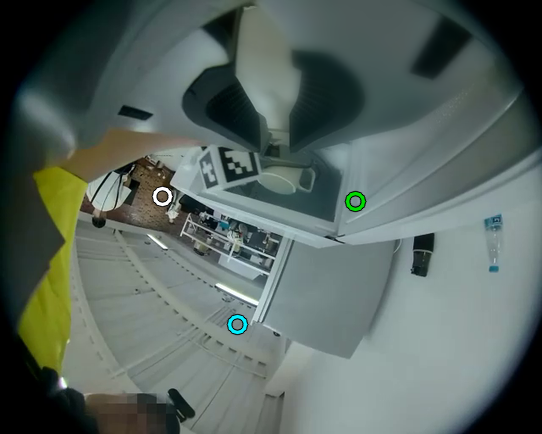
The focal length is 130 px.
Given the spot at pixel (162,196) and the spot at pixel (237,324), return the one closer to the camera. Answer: The nearer to the camera, of the spot at pixel (162,196) and the spot at pixel (237,324), is the spot at pixel (237,324).
